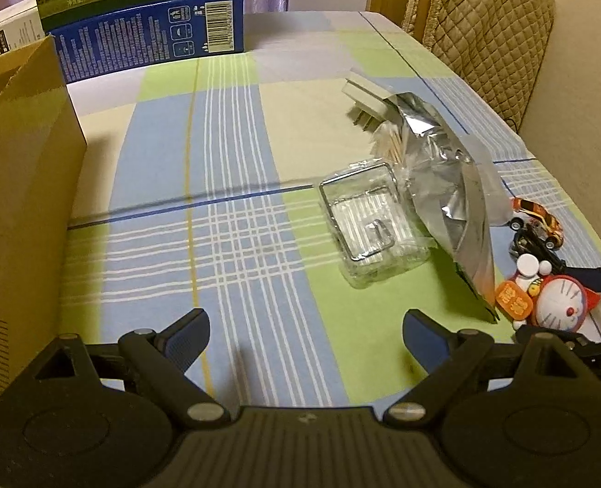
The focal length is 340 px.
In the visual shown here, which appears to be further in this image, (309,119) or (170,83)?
(170,83)

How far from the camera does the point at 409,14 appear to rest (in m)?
0.570

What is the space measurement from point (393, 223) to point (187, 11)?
0.374 meters

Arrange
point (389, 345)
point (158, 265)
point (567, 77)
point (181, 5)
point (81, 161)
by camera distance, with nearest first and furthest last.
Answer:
point (389, 345) → point (158, 265) → point (81, 161) → point (181, 5) → point (567, 77)

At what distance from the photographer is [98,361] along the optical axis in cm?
8.4

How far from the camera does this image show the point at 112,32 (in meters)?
0.344

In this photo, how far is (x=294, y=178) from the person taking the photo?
28.7cm

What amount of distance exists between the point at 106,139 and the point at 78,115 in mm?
85

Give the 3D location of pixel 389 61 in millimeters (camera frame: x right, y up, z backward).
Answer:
(130, 265, -438)

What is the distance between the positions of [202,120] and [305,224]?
167 mm

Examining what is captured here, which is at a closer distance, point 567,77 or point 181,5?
point 181,5

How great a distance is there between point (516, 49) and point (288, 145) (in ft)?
2.369

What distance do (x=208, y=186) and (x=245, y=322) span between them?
124mm

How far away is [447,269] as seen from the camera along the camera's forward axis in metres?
0.240

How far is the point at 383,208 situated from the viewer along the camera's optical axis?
23.6 centimetres

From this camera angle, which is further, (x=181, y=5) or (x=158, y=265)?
(x=181, y=5)

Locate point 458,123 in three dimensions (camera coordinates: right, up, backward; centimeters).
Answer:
(18.6, 14.0, -35.7)

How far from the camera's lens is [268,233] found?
0.253 m

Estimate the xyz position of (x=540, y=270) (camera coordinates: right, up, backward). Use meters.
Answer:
(0.167, -0.020, -0.198)

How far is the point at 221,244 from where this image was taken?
0.803 feet

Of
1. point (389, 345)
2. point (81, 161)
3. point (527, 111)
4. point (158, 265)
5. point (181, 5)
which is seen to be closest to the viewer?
point (389, 345)

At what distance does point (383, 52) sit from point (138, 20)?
35.7cm

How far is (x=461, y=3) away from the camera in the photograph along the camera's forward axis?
0.521 metres
